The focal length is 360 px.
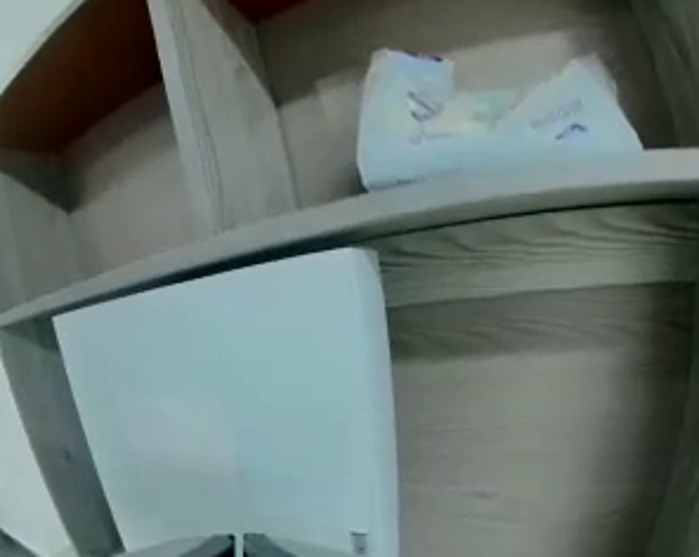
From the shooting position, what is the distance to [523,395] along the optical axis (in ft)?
0.904

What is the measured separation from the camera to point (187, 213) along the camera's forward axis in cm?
33.7

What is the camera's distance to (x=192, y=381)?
0.186m

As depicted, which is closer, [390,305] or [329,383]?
[329,383]

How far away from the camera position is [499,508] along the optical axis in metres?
0.283

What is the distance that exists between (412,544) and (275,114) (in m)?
0.418

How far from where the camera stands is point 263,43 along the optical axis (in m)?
0.301

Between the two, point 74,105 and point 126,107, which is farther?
point 126,107

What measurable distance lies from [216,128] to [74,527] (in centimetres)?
46.4

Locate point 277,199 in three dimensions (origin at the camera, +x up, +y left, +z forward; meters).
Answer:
(0.060, 0.052, 0.269)

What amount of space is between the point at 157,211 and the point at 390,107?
0.873 feet

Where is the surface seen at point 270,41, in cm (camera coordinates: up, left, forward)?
(21.3, 5.7, 30.0)

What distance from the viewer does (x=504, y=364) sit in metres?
0.278

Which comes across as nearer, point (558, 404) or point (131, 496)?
point (131, 496)

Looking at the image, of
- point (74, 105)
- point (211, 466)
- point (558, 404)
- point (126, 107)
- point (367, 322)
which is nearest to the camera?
point (367, 322)

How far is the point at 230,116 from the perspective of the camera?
22.2cm

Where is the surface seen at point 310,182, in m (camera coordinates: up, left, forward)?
(0.081, 0.030, 0.306)

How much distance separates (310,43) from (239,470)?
33.3 centimetres

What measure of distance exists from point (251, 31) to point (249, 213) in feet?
0.617

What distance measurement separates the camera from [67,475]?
28.9 cm

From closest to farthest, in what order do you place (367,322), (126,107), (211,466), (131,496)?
(367,322)
(211,466)
(131,496)
(126,107)

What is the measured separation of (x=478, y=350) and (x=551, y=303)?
0.211 ft

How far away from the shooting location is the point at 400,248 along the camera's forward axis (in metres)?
0.273
